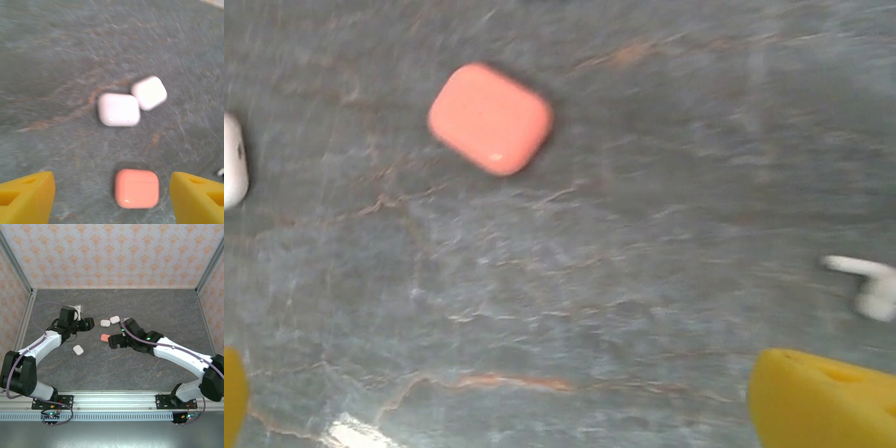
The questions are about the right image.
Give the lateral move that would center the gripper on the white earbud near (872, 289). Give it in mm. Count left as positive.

-156

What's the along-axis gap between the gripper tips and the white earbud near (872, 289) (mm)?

99

